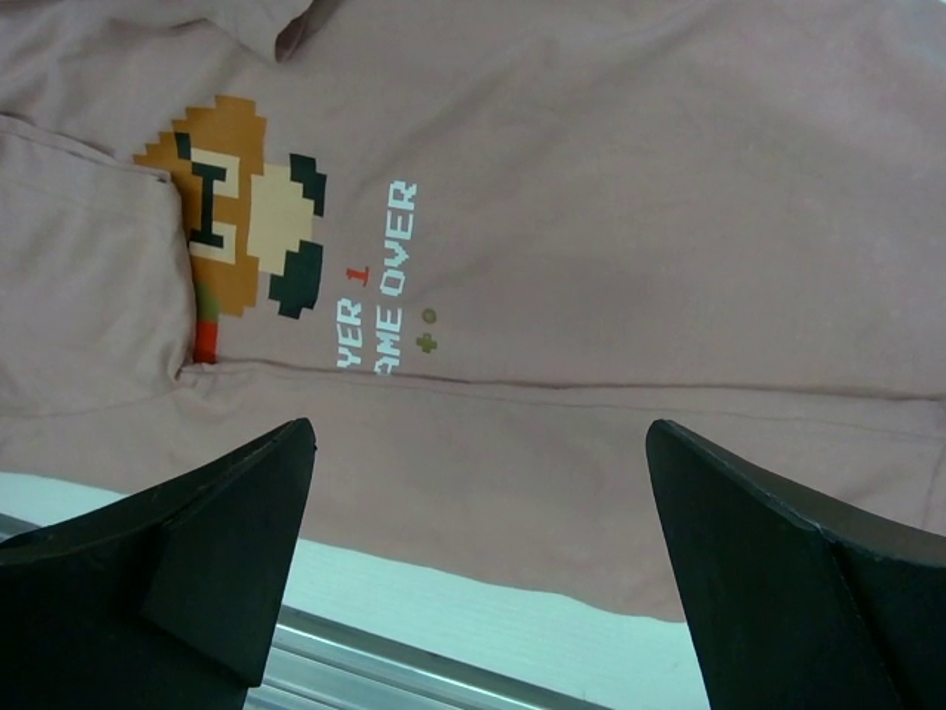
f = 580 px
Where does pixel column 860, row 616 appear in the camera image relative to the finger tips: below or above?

below

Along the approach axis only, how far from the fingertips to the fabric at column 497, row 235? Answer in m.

0.139

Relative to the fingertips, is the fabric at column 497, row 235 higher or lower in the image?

higher

